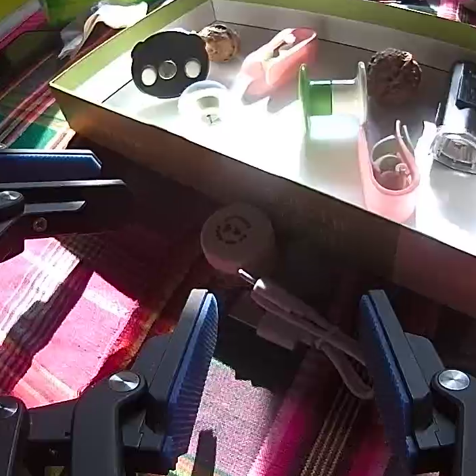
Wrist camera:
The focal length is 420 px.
Query: What's the distance from my viewpoint to the pink clip @ (x=273, y=61)?
Result: It's 225 millimeters away.
Query: Could you tell me how far apart the pink clip @ (x=273, y=61) and the box @ (x=457, y=251) really are?
Result: About 154 millimeters, straight-line.
Query: How long is the pink clip @ (x=273, y=61)?
Result: Roughly 51 millimeters at its longest.
